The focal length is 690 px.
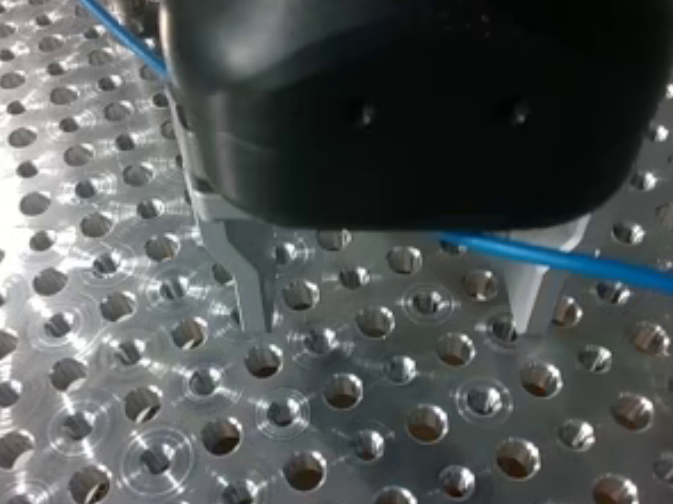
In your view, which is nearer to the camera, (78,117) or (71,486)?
(71,486)

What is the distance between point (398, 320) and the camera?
0.549ft

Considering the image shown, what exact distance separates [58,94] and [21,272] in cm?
6.9

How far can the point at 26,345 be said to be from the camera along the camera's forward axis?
167 mm

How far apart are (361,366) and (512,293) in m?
0.041

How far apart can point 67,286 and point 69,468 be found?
4.9 cm

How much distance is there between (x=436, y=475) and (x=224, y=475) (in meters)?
0.045

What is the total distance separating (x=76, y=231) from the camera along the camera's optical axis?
0.617ft

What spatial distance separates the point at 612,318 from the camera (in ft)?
0.543

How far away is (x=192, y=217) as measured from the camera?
0.189 metres

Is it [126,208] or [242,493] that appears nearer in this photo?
[242,493]

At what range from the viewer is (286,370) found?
6.31 inches

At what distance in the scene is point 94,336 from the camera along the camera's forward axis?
168 mm

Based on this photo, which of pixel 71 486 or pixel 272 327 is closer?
pixel 71 486

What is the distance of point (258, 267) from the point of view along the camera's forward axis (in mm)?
153

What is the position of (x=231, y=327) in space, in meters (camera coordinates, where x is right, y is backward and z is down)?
(-0.025, -0.168, 0.018)

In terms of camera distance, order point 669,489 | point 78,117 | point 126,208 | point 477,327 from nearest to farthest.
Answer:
point 669,489 → point 477,327 → point 126,208 → point 78,117

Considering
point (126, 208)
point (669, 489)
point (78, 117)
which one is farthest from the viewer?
point (78, 117)

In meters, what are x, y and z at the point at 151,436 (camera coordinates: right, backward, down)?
(-0.041, -0.152, 0.041)

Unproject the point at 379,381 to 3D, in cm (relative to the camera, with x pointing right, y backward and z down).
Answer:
(1.0, -15.8, 3.0)

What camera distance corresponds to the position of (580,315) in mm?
166

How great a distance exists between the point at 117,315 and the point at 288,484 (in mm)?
64

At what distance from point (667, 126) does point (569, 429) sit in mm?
103
